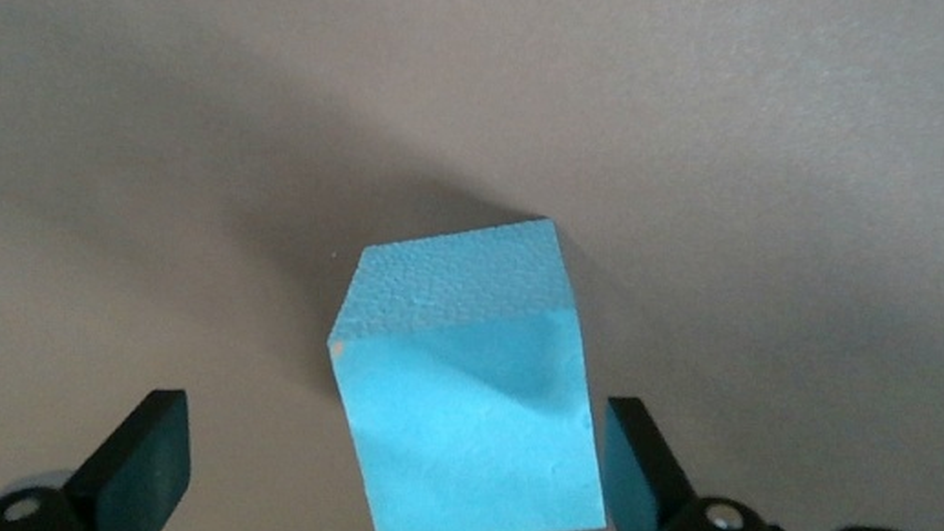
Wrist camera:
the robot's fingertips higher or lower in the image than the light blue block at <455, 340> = lower
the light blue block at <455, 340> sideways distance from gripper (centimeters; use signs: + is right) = 1.3
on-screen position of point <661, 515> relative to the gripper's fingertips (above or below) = below
